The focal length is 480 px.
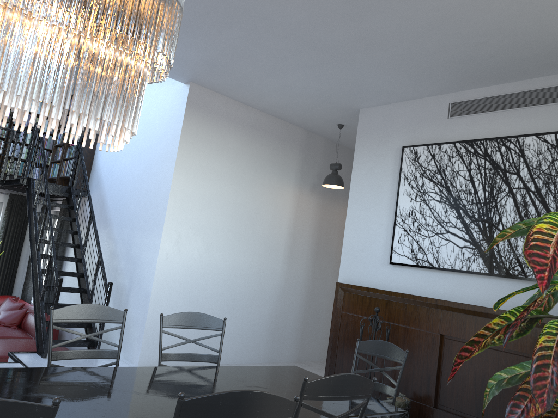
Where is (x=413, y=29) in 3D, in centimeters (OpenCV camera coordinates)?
(107, -128, 385)

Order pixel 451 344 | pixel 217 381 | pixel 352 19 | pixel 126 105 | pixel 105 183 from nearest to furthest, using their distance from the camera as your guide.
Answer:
pixel 126 105 < pixel 217 381 < pixel 352 19 < pixel 451 344 < pixel 105 183

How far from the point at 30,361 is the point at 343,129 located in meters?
4.68

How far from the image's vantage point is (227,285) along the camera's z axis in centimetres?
609

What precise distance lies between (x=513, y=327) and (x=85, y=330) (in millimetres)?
4841

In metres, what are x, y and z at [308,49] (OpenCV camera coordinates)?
(0.27, -1.30, 4.47)

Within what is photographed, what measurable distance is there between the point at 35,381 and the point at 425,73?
4.02 m

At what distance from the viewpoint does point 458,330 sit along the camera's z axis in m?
4.36

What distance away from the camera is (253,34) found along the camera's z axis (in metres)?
4.33

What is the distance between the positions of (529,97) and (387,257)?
2083 millimetres

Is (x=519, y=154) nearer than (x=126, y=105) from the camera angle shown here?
No

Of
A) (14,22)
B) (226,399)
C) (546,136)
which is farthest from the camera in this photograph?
(546,136)

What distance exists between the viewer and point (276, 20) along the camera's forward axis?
159 inches

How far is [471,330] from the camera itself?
428 cm

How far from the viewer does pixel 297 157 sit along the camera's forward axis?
6.95 meters

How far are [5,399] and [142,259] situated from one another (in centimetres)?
481

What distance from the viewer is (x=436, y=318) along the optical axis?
179 inches

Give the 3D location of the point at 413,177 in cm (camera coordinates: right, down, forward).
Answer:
(141, -13, 505)

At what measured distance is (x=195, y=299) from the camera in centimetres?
578

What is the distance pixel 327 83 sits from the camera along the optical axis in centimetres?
520

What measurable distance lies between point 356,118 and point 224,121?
66.7 inches

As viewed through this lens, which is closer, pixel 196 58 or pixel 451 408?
pixel 451 408

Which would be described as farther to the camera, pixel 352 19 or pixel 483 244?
pixel 483 244
